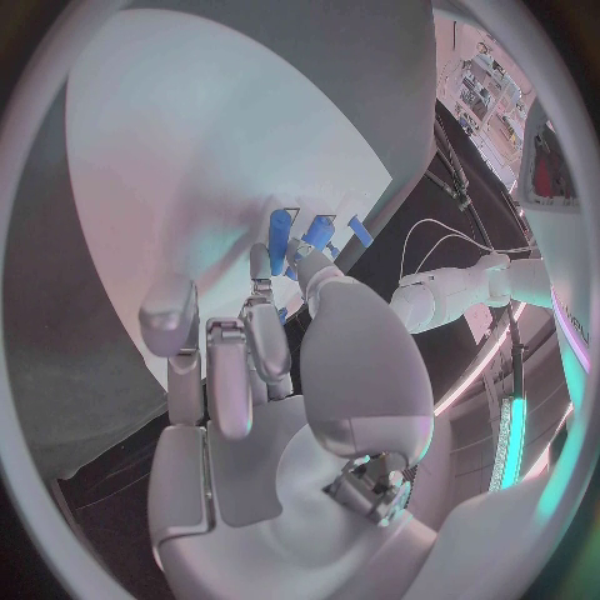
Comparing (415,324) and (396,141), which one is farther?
(415,324)

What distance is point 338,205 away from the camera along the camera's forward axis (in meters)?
0.18

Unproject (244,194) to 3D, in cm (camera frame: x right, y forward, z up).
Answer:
(-3.0, 9.3, 5.1)

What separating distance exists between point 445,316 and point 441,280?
0.07 meters

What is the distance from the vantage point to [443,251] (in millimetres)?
522

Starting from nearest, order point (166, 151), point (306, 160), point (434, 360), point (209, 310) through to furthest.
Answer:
point (166, 151), point (306, 160), point (209, 310), point (434, 360)

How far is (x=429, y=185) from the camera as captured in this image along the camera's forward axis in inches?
18.86

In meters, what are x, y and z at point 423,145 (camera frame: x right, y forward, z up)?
(0.269, 0.232, 0.257)

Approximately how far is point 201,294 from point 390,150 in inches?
10.30

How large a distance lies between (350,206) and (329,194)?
73 mm

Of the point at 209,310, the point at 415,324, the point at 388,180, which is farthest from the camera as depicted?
the point at 415,324

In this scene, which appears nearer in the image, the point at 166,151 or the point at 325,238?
the point at 166,151

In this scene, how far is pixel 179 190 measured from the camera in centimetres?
6.3

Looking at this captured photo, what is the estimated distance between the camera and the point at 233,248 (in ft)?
0.39

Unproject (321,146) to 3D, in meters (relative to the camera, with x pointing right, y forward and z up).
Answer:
(0.020, 0.102, 0.089)

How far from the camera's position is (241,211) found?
0.10m

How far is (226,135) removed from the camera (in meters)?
0.06

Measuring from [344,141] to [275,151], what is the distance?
0.07m

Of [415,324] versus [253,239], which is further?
[415,324]

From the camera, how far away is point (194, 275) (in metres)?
0.11

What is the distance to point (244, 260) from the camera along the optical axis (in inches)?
5.58

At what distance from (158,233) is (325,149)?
11.9 centimetres

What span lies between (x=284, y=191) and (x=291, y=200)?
0.51 inches
